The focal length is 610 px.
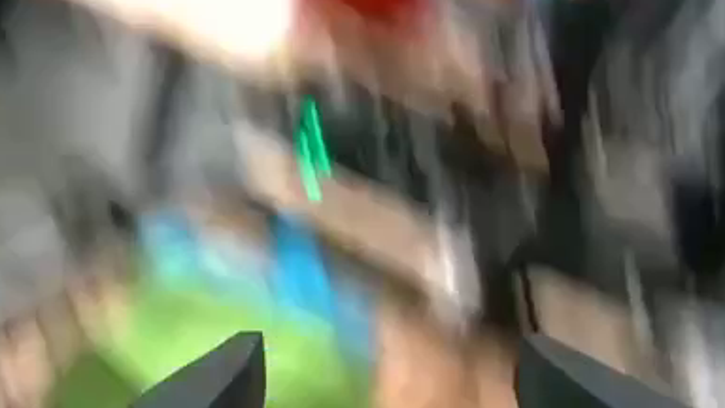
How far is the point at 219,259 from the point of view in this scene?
2.182ft

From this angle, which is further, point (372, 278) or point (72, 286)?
point (372, 278)

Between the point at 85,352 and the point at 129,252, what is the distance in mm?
236

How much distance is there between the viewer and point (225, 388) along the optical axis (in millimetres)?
78

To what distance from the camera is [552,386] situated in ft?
0.29

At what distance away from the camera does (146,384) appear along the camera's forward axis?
0.37 metres

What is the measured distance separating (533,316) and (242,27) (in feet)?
3.85

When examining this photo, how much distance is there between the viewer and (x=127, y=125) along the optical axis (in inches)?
112.23

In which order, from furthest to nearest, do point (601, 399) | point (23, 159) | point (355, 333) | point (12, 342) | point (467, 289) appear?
point (23, 159)
point (467, 289)
point (355, 333)
point (12, 342)
point (601, 399)

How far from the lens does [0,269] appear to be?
5.803ft

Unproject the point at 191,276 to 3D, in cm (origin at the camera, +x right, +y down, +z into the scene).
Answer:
(-12.5, 5.3, 44.1)

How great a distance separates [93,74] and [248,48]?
2155 mm

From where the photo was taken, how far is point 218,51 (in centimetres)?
138.5

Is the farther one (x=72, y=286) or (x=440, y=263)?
(x=440, y=263)

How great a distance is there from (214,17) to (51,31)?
246.3 cm

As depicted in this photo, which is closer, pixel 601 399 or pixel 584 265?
pixel 601 399

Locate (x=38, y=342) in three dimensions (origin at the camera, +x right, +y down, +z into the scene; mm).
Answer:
(-265, 113, 481)

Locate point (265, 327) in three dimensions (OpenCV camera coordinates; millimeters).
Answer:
(-65, 83, 400)

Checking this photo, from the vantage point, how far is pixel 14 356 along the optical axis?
18.14 inches

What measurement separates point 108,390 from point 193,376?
1.134 ft

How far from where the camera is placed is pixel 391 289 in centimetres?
73.7

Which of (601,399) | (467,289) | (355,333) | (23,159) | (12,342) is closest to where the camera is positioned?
(601,399)

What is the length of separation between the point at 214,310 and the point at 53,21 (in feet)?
12.14
